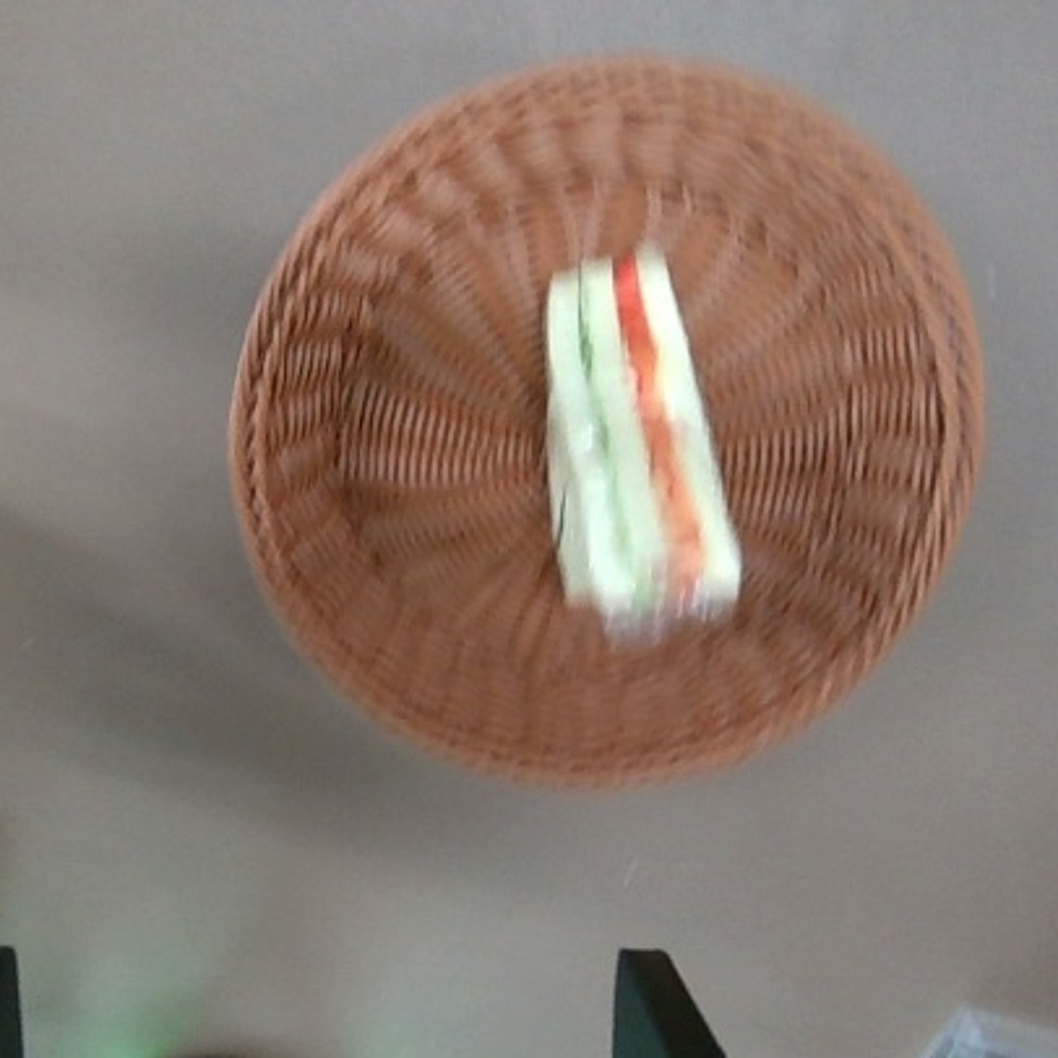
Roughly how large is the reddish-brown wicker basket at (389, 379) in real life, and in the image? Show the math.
True size ≈ 28.8 cm
Edge pixels: (233, 420), (981, 420)
Size in pixels = 981 − 233 = 748 px
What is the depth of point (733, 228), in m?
0.40
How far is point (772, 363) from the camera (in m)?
0.42
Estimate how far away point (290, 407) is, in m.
0.43
